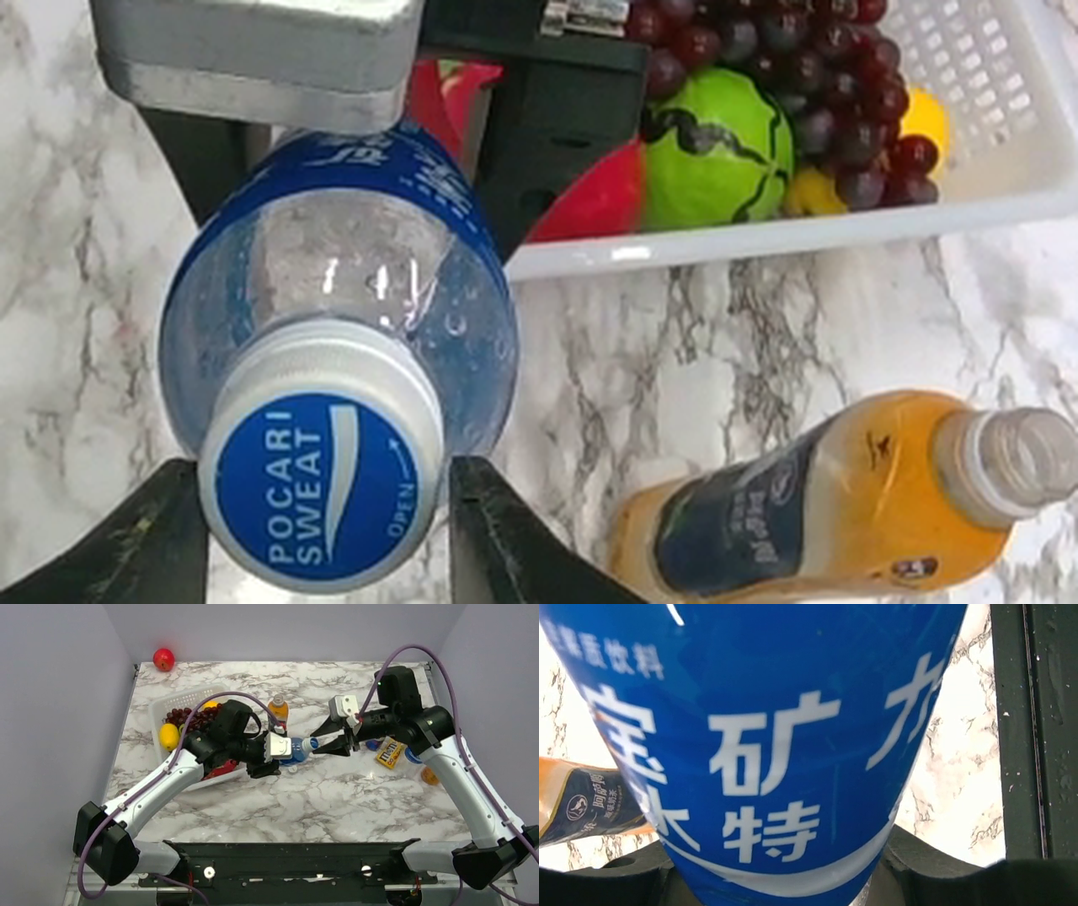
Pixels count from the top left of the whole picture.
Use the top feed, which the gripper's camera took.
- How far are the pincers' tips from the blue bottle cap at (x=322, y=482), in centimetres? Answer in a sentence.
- The blue bottle cap at (x=322, y=482) sits 1.5 cm from the gripper's fingertips.
